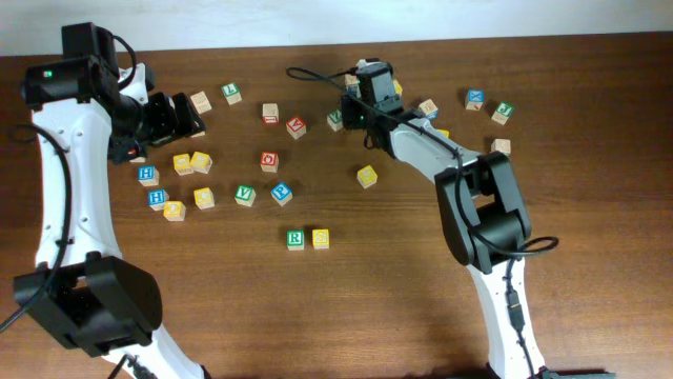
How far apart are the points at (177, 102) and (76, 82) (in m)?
0.209
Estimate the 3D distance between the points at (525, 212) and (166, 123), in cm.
50.0
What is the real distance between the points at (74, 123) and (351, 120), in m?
0.540
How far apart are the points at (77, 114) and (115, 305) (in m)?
0.202
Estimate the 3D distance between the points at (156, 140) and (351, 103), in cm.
38.5
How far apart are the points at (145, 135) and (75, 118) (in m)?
0.179
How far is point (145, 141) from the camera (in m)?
0.689
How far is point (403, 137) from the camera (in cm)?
73.0
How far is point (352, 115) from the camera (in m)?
0.935
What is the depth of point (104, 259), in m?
0.441
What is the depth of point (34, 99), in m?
0.505
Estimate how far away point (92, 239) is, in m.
0.451
